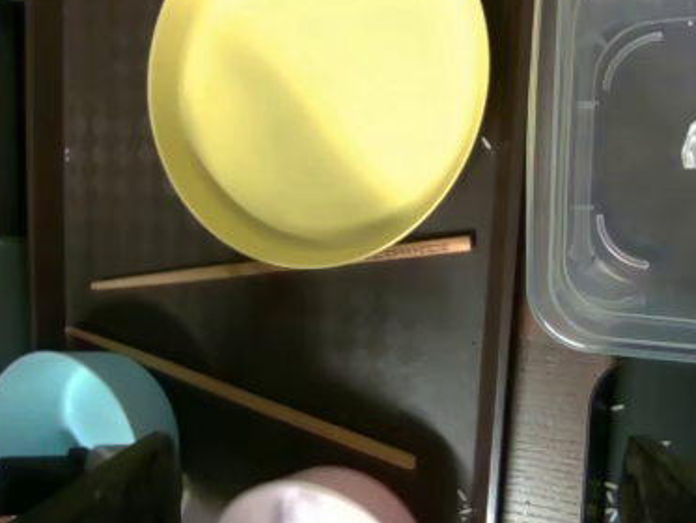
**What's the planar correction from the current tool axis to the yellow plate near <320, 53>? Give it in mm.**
39 mm to the left, 41 mm up

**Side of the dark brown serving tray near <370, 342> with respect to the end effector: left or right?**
left

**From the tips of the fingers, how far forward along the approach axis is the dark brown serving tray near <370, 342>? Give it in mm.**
200 mm

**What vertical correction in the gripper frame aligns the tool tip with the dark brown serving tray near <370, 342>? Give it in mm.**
98 mm down

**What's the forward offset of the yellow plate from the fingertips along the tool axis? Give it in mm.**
255 mm

